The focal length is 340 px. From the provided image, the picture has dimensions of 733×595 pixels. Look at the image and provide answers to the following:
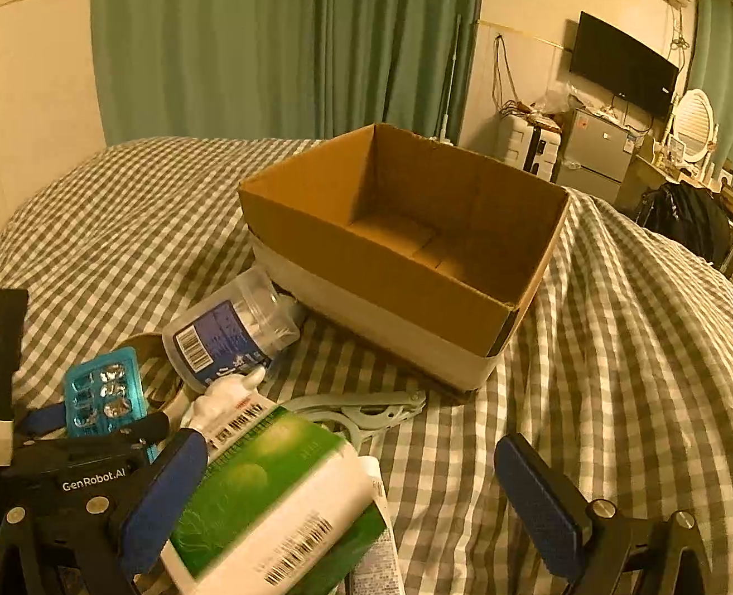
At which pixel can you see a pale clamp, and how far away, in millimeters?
[370,405], 224 millimeters

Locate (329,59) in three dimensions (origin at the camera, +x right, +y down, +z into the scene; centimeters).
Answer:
(-20.2, -143.8, 169.3)

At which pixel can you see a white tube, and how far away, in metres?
(378, 579), 0.135 metres

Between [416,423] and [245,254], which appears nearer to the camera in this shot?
[416,423]

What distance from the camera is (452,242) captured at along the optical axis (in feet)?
1.15

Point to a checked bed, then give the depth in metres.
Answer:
(632, 378), 0.186 metres

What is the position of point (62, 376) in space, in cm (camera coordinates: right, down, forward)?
(-25.6, 5.8, 19.8)

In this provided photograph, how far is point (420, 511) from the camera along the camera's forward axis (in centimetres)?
17.3

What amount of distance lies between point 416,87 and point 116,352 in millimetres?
2187

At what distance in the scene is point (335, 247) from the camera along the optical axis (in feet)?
0.67

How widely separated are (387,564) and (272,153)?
0.54m

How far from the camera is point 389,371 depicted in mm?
254

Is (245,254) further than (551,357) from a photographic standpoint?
Yes

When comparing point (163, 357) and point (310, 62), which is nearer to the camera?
point (163, 357)

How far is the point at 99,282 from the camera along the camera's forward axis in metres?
0.28

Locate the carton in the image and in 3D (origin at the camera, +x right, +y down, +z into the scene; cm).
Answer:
[380,271], at (0.8, -1.4, 19.3)

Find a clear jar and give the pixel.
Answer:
(231, 339)

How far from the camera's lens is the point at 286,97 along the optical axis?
151.1cm

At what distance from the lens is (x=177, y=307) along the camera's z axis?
0.28 m

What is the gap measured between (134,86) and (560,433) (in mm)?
1113

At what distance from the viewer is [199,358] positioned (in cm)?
18.8

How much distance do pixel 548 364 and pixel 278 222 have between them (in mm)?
225
